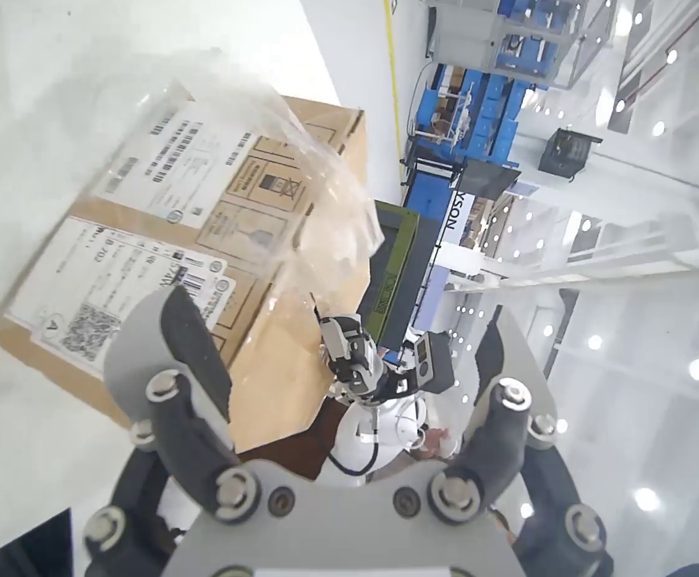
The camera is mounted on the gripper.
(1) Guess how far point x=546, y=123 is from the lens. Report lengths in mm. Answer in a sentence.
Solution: The estimated depth of point x=546, y=123 from the camera is 4583 mm.
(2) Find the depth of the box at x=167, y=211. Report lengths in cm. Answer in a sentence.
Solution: Relative to the camera, the box at x=167, y=211 sits at a depth of 17.8 cm.
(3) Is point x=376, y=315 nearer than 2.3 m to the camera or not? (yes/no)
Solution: Yes.
